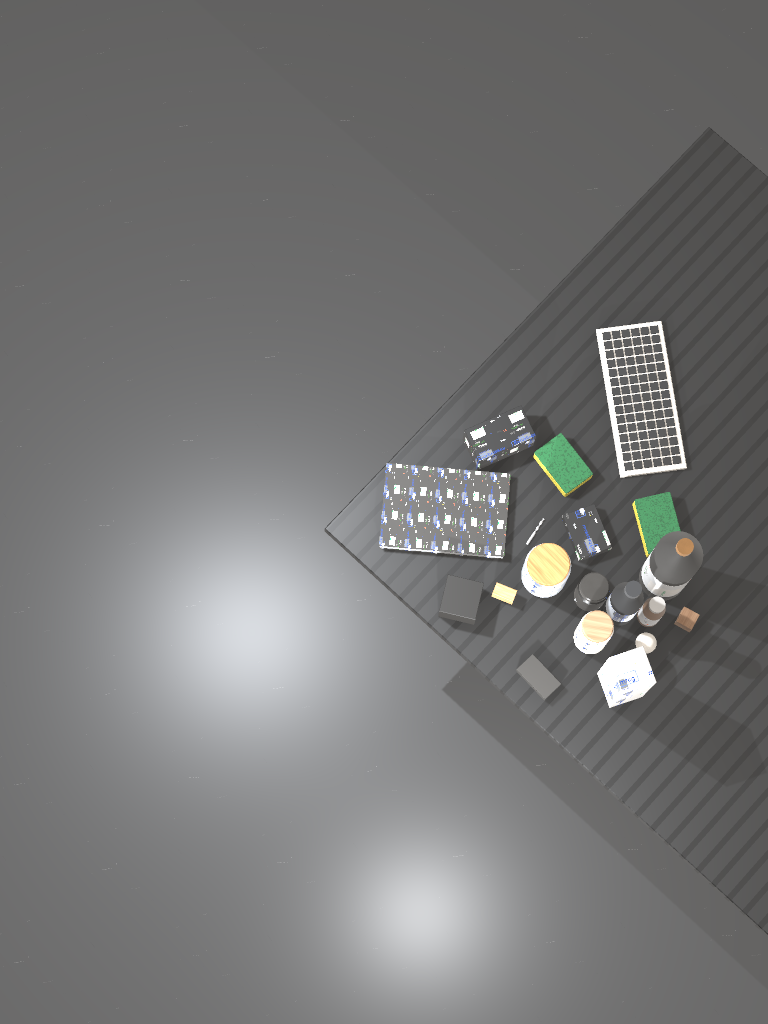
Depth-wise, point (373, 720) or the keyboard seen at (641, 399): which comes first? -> The keyboard seen at (641, 399)
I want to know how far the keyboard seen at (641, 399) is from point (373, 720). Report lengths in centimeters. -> 118 cm
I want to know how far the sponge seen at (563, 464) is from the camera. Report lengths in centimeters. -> 400 cm
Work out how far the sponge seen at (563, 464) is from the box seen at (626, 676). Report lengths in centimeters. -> 48 cm
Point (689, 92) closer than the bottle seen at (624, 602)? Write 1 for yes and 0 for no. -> 0
